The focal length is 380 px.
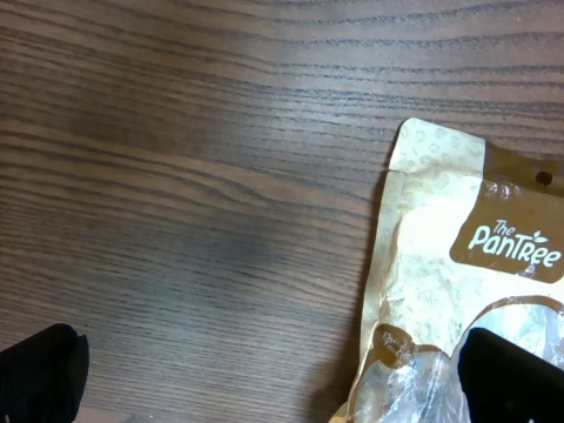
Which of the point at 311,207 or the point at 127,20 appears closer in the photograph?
the point at 127,20

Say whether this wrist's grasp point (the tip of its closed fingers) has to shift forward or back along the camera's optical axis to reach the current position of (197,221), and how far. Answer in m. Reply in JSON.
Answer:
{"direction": "forward", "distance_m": 0.101}

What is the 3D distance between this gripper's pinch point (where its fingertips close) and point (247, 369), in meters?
0.14

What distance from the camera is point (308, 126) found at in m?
0.19

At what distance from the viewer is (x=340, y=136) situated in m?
0.19

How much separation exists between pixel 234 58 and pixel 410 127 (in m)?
0.09

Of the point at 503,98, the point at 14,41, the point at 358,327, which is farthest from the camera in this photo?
the point at 358,327

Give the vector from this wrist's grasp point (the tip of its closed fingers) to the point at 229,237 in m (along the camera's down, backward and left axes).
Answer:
(-0.020, -0.105, 0.022)

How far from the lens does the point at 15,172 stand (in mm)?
180

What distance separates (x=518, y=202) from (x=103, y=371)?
24.3 cm

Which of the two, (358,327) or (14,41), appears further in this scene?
(358,327)

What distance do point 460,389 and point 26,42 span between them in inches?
10.85

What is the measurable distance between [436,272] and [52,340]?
0.568 feet

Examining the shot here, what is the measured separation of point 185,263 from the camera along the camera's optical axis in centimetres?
20.2

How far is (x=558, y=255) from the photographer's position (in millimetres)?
206

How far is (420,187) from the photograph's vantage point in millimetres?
192

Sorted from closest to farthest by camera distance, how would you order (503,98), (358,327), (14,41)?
1. (14,41)
2. (503,98)
3. (358,327)

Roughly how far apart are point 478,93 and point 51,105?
20.6 cm

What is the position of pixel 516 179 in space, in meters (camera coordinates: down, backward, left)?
(-0.016, -0.195, -0.116)

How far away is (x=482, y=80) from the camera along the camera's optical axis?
0.622 feet

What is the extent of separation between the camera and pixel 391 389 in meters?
0.20

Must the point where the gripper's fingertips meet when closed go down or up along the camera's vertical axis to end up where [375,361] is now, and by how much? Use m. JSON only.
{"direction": "down", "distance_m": 0.044}

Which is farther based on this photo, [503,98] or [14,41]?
[503,98]

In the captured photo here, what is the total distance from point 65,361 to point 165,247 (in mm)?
113

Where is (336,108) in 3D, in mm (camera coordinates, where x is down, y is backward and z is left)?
(-50, -187, -26)

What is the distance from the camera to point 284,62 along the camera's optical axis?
179 mm

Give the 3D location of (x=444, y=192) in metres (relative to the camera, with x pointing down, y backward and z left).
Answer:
(-0.010, -0.191, -0.080)
